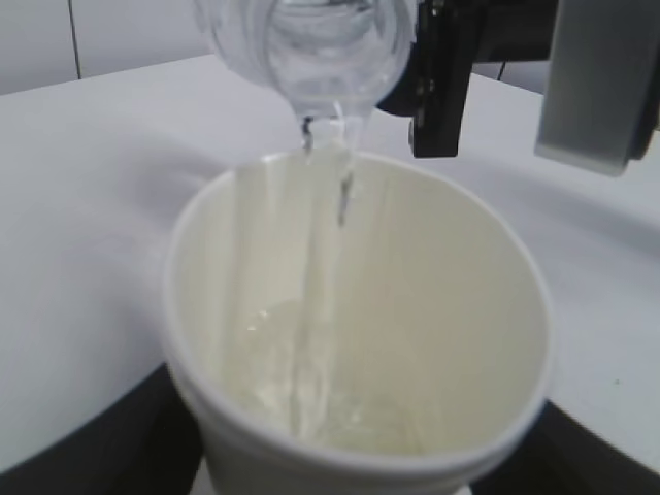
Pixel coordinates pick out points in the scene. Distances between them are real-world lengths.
straight-line distance the spot at column 107, row 216 to the spot at column 599, row 449: 24.8 cm
the spot at column 600, row 423 depth: 20.1 cm
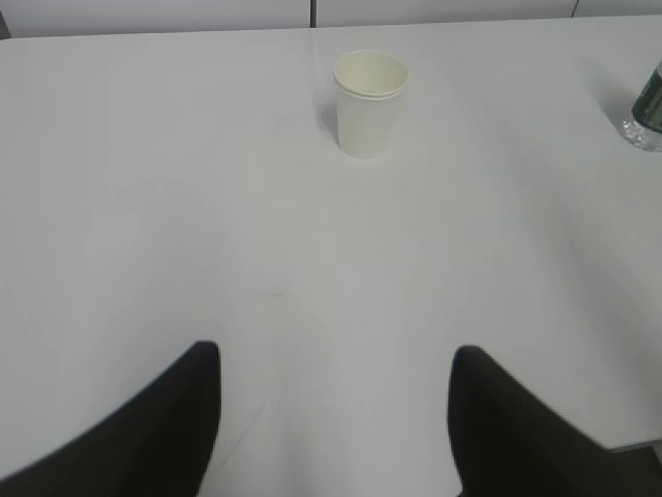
straight-line distance the spot at column 440, row 125 to the spot at column 334, row 251: 21.2 cm
the spot at column 591, row 152 depth: 53.7 cm
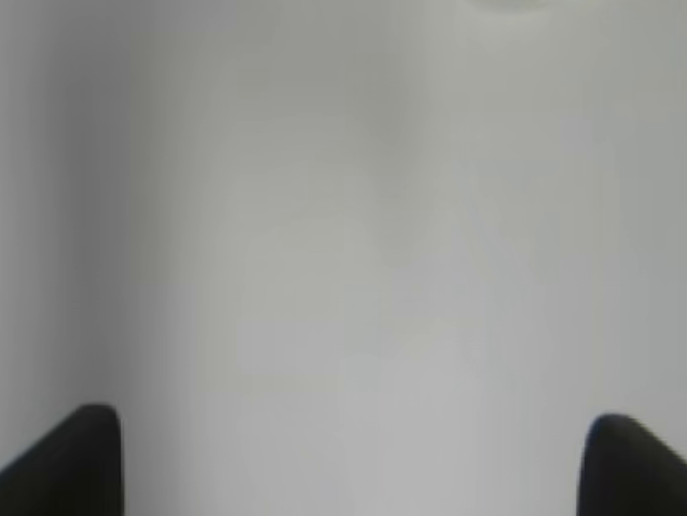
straight-line distance the spot at column 318, row 478 to the spot at column 618, row 434: 26.9 cm
the spot at column 600, row 98 depth: 35.1 cm
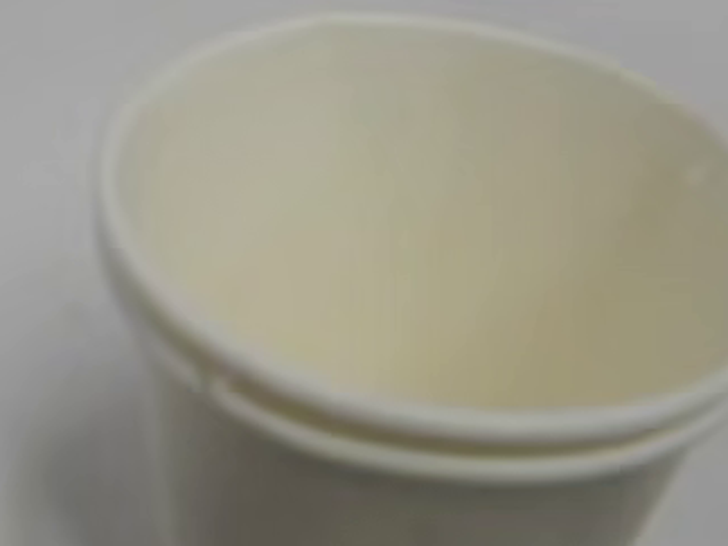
straight-line distance the spot at column 3, row 222 to the spot at column 75, row 217: 1.5 cm
the spot at column 75, row 217 depth: 24.0 cm
